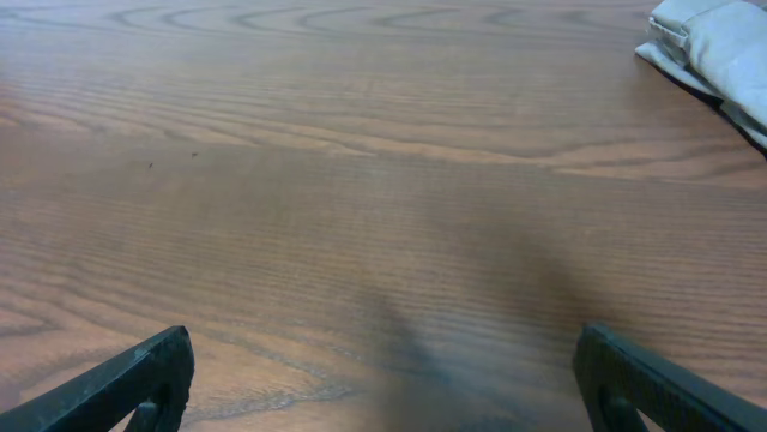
The khaki garment near column 719, row 48 lies roughly 38.8 cm from the fingertips.
